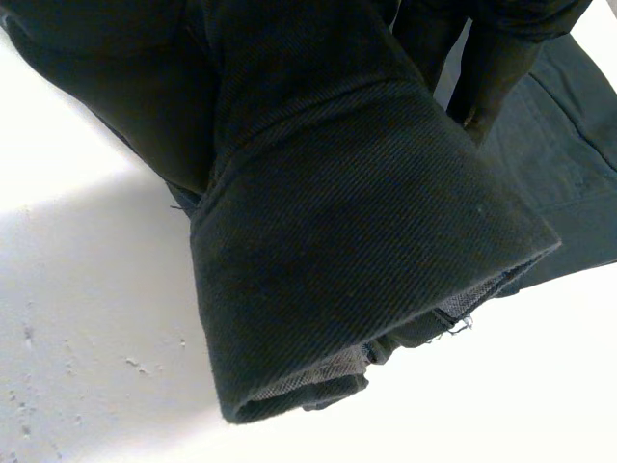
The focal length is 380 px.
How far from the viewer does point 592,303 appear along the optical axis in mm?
273

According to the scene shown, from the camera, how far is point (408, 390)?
231 mm

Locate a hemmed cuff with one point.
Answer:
[366,251]

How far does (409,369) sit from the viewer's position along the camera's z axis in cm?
23.5

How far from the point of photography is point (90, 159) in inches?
9.31

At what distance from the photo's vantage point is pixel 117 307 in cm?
21.8

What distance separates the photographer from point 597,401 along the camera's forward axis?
0.826 ft
